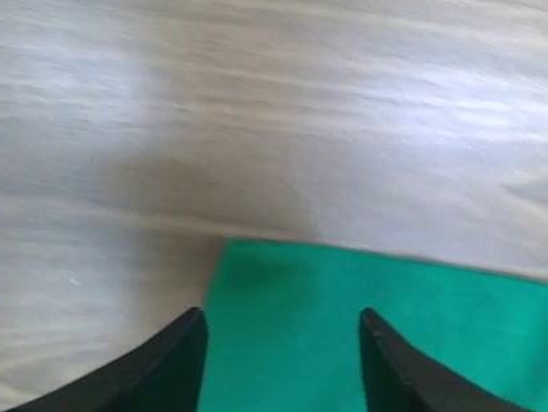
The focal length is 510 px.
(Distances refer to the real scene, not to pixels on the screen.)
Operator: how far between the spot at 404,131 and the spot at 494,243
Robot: My estimate is 5.5 centimeters.
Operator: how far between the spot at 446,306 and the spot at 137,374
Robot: My estimate is 12.4 centimeters.
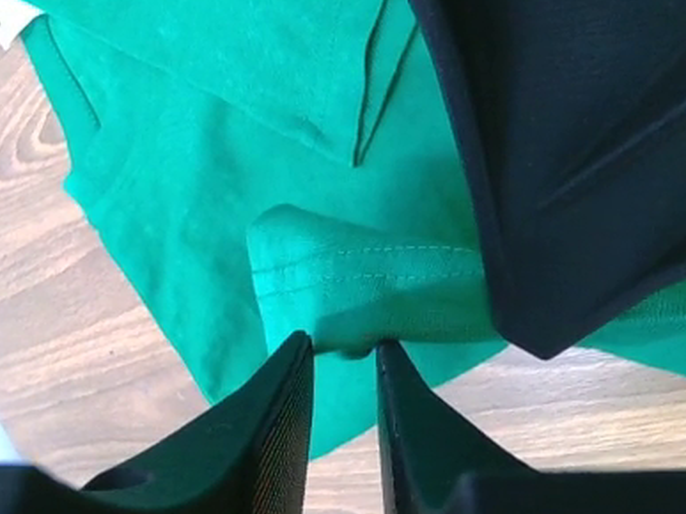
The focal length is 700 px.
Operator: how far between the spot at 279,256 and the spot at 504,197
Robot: My estimate is 8.0 centimeters.
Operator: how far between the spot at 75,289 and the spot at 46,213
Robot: My estimate is 4.1 centimeters.
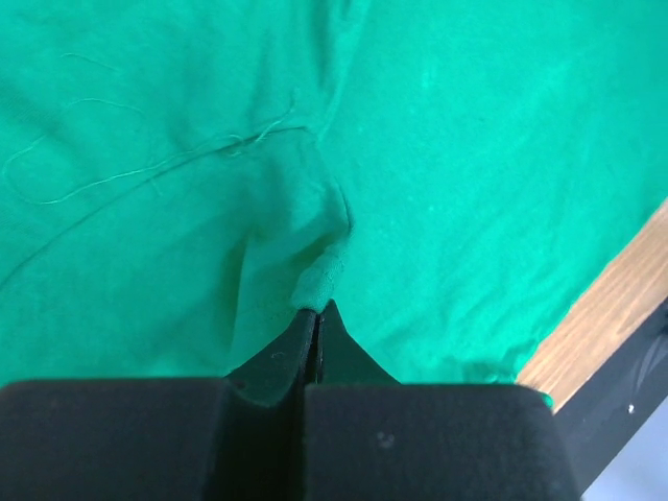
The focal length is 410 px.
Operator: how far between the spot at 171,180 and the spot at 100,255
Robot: My estimate is 4.0 centimeters.
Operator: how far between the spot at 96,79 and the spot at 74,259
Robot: My estimate is 6.6 centimeters.
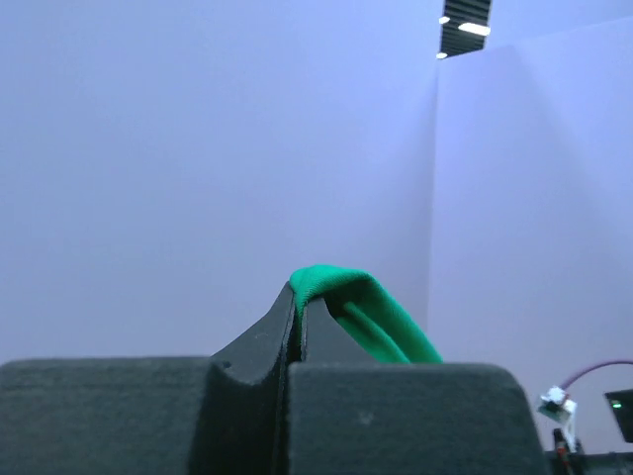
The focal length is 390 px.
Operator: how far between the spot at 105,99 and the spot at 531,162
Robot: My estimate is 81.7 centimeters.
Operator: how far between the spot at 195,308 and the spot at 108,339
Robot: My estimate is 13.9 centimeters.
